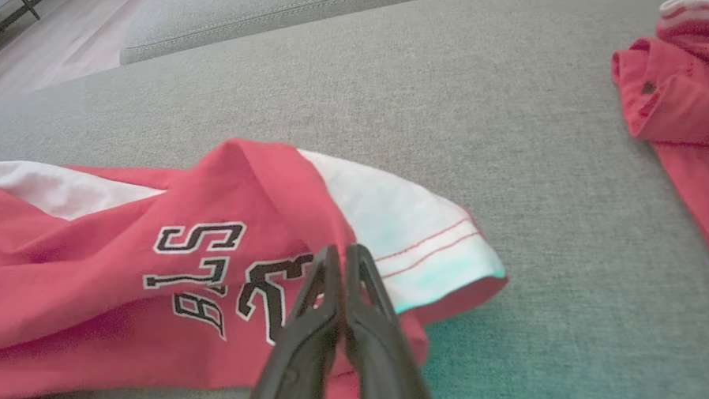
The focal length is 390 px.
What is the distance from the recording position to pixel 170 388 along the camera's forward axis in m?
0.137

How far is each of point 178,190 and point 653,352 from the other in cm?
15.8

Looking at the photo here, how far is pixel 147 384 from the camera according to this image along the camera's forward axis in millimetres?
127

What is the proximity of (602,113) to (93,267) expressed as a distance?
0.715 ft

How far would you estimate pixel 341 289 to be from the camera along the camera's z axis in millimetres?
87

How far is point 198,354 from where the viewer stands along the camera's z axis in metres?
0.134

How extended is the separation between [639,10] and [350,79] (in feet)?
0.578

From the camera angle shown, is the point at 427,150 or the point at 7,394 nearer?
the point at 7,394

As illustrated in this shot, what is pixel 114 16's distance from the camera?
1941 millimetres

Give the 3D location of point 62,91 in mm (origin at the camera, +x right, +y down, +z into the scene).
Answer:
(-292, -109, 378)

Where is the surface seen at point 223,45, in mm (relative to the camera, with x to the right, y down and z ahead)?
(-118, -138, 353)

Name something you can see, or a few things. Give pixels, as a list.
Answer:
- fabric (69,267)

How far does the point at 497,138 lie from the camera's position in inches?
7.22

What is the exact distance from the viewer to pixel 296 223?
0.377 feet

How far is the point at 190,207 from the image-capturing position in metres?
0.126

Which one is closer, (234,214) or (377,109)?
(234,214)

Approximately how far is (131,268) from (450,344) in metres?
0.109

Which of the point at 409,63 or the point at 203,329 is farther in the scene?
the point at 409,63
